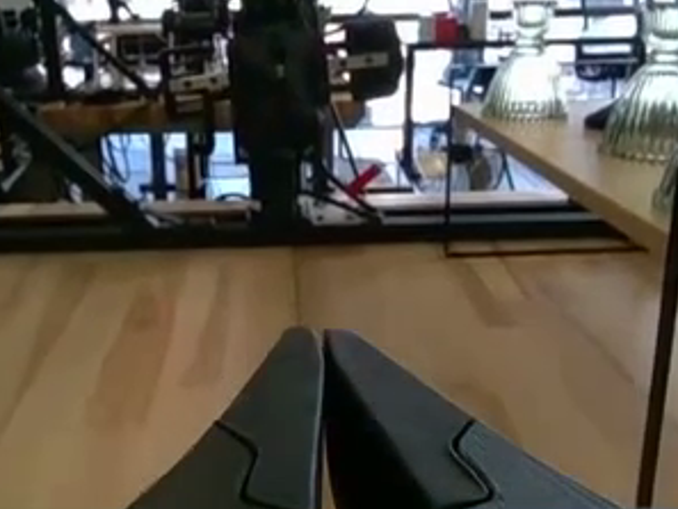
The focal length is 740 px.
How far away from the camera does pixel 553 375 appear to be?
50.9 cm

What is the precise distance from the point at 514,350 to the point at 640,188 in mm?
183

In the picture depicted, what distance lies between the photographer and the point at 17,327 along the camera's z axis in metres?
0.567

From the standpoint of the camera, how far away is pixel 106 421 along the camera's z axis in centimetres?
44.5

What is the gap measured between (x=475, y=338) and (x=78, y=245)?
419 millimetres

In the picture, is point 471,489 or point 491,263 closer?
point 471,489

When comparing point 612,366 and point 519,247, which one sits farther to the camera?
point 519,247

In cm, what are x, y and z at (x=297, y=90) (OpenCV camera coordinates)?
(-3.2, -12.2, 54.9)

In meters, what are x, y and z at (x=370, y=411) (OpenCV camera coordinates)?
(0.003, 0.017, 0.080)

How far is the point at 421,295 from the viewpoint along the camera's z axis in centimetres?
63.7

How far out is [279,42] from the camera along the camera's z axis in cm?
55.5

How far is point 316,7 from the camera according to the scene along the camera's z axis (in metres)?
0.569

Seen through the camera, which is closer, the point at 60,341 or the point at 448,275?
the point at 60,341

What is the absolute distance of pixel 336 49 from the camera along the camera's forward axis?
0.574 m

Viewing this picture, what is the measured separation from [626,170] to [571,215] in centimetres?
36.0

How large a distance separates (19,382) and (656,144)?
443 mm

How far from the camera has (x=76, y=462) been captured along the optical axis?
0.403 metres

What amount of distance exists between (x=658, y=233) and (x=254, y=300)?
0.366m

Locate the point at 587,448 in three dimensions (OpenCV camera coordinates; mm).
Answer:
(137, 108, 429)

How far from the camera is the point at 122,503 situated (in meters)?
0.373

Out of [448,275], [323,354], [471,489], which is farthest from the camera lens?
[448,275]

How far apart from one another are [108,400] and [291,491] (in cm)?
43.8

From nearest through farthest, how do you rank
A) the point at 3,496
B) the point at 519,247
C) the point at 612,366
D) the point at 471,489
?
the point at 471,489 < the point at 3,496 < the point at 612,366 < the point at 519,247
